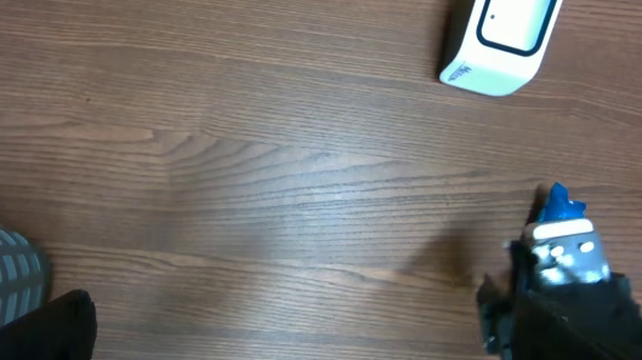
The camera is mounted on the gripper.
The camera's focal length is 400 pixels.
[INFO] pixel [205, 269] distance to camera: 0.400 meters
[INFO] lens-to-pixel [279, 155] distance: 0.426 meters
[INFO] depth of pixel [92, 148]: 0.390 meters
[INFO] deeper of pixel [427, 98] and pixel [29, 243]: Pixel [427, 98]
